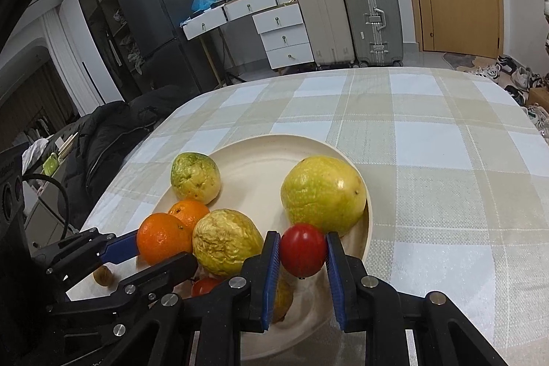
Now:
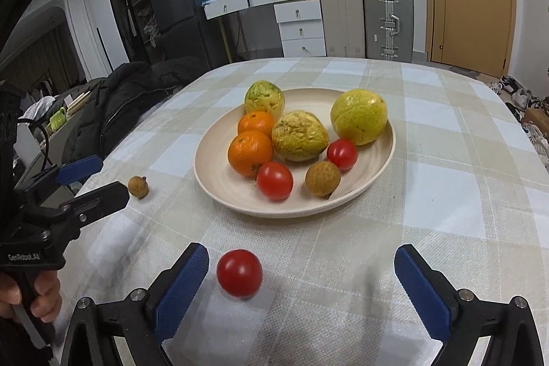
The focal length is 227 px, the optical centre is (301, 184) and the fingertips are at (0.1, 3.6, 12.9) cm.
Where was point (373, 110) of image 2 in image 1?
[335, 199]
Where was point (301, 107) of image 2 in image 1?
[255, 166]
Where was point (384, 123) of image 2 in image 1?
[358, 211]
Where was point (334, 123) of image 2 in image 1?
[286, 209]
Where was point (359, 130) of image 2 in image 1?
[317, 221]
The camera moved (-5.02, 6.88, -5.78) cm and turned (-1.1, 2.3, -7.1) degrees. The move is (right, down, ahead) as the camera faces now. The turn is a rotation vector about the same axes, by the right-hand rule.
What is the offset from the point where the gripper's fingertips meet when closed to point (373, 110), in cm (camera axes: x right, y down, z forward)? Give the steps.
In image 1: (335, 199)
Lens distortion: small
Without the rotation = (335, 199) rotated by (1.1, -2.3, 7.1) degrees = (324, 198)
Shift in y = 198 − 110 = 88 px
Pixels from centre = 198 − 184 = 14 px
Depth = (focal length × move down − pixels from centre × move ahead) / shift = (227 × 6.88 − 14 × (-5.78)) / 88 = (1561.76 − (-80.92)) / 88 = 1642.68 / 88 = 18.7 cm
Right of the camera ≈ 6.4 cm
Down from the camera ≈ -6.5 cm
From the fingertips = (right, down, depth) − fingertips = (6.4, -6.5, 18.7) − (0.1, 3.6, 12.9) = (6.3, -10.1, 5.8) cm
Between the fingers? no
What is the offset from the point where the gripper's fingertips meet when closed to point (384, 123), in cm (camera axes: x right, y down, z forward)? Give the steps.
In image 1: (358, 211)
Lens distortion: small
Without the rotation = (358, 211) rotated by (1.1, -2.3, 7.1) degrees = (345, 213)
Shift in y = 213 − 123 = 90 px
Pixels from centre = 213 − 184 = 29 px
Depth = (focal length × move down − pixels from centre × move ahead) / shift = (227 × 6.88 − 29 × (-5.78)) / 90 = (1561.76 − (-167.62)) / 90 = 1729.38 / 90 = 19.2 cm
Right of the camera ≈ 7.6 cm
Down from the camera ≈ -5.5 cm
From the fingertips = (right, down, depth) − fingertips = (7.6, -5.5, 19.2) − (0.1, 3.6, 12.9) = (7.5, -9.1, 6.3) cm
Between the fingers? no
